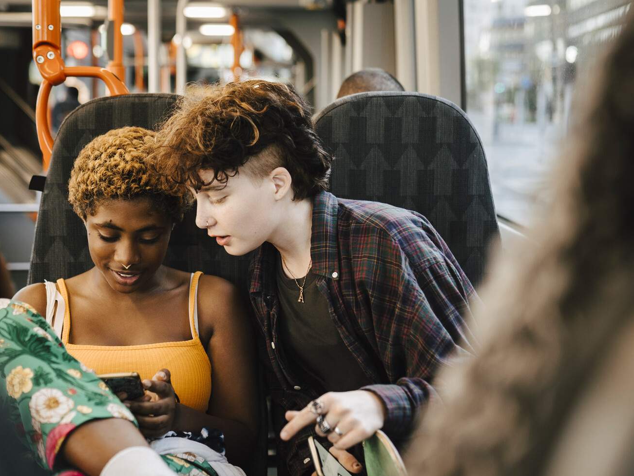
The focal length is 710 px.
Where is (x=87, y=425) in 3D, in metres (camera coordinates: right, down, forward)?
(-0.31, 0.26, 0.96)

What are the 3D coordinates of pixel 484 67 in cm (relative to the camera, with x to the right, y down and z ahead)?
(66, -67, 285)

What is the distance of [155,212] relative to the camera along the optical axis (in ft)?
4.53

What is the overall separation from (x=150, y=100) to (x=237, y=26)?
4.79 metres

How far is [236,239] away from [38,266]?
58cm

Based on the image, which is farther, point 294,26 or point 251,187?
point 294,26

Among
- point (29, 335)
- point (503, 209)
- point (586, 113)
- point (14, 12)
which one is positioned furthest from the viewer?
point (14, 12)

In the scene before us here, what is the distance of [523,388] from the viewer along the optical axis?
0.46 m

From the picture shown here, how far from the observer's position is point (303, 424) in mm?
944

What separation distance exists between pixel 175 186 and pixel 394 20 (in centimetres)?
324

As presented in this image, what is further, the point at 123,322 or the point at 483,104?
the point at 483,104

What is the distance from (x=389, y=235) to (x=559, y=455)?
0.80 m

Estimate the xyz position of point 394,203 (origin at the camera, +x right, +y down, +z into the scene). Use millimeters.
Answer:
(171, -77, 1592)

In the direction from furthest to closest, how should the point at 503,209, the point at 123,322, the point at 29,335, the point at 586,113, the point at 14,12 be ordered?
1. the point at 14,12
2. the point at 503,209
3. the point at 123,322
4. the point at 29,335
5. the point at 586,113

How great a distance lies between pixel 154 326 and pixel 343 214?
457 millimetres

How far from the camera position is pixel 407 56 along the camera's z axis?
370 centimetres

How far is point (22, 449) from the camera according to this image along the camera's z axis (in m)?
1.03

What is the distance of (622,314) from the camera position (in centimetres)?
43

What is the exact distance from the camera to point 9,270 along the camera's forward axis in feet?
16.0

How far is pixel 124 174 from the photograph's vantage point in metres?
1.34

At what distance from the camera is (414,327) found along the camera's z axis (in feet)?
3.78

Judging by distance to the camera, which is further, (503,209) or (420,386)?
(503,209)

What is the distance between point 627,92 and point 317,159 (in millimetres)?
896
